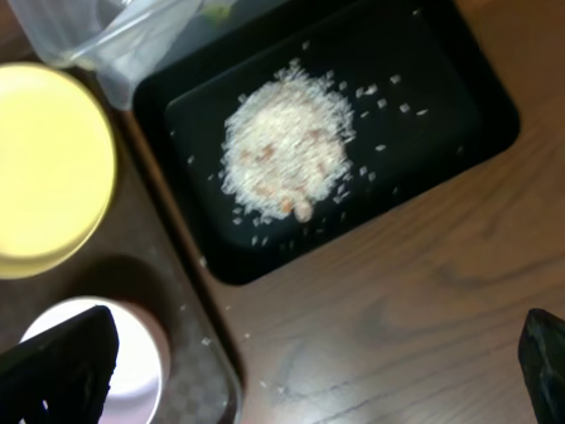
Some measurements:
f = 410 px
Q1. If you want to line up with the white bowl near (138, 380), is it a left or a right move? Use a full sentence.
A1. The white bowl near (138, 380) lies to the gripper's left.

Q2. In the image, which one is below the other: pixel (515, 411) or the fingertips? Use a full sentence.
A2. In the image, pixel (515, 411) is below the fingertips.

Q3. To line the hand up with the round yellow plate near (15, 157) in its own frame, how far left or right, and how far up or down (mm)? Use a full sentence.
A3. To center the round yellow plate near (15, 157) on the tool axis, the gripper moves 275 millimetres to the left and 52 millimetres down.

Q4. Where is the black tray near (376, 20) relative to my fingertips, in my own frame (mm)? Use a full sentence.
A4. Reaching the black tray near (376, 20) means the fingers travel 54 millimetres to the right, 62 millimetres up and 321 millimetres forward.

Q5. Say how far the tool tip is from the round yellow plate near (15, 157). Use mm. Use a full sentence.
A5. From the end effector fingertips to the round yellow plate near (15, 157) it is 395 millimetres.

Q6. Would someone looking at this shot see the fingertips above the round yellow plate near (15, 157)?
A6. No.

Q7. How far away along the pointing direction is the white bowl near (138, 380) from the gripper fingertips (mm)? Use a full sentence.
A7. Projected onto the approach axis, the distance from the fingertips to the white bowl near (138, 380) comes to 180 millimetres.

